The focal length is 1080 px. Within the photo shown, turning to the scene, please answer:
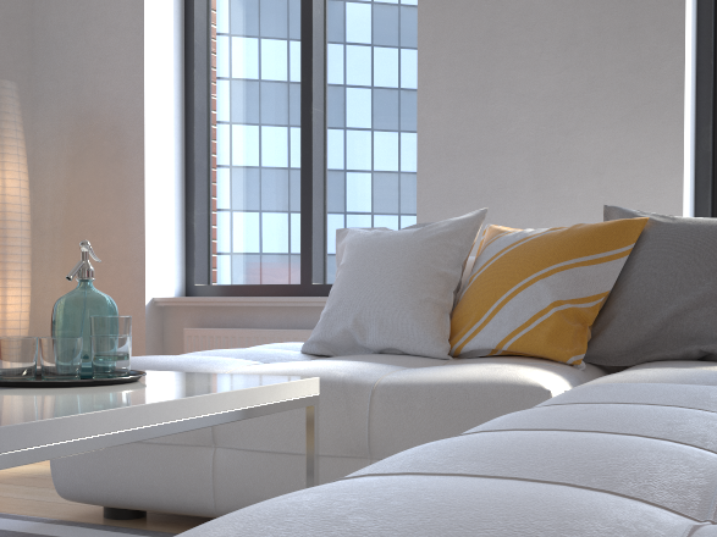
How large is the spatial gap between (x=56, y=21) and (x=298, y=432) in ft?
10.8

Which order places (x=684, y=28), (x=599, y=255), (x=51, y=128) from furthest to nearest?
(x=51, y=128)
(x=684, y=28)
(x=599, y=255)

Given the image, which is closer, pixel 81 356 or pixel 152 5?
pixel 81 356

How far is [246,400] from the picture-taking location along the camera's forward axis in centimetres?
182

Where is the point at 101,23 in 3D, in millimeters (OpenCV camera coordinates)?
(-1187, -1132, 5000)

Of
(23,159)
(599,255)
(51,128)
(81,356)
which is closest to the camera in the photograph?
(81,356)

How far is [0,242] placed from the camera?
15.0 ft

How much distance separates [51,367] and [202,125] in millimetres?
3533

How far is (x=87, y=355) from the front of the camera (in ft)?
6.49

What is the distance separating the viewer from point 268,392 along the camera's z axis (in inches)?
74.6

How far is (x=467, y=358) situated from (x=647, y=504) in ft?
6.67

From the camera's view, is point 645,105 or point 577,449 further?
point 645,105

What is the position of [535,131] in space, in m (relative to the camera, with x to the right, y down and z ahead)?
(0.66, -0.52, 4.20)

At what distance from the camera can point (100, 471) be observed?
2.73m

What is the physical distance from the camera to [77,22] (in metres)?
5.05

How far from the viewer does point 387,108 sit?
195 inches

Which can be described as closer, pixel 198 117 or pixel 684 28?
pixel 684 28

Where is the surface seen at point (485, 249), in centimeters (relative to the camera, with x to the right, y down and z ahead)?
(36, -5, 317)

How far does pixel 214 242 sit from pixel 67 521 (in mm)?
2644

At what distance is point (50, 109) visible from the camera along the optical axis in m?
5.11

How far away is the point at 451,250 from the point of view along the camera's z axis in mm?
3175

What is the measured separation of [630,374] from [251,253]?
9.98 ft

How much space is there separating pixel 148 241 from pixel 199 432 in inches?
94.8
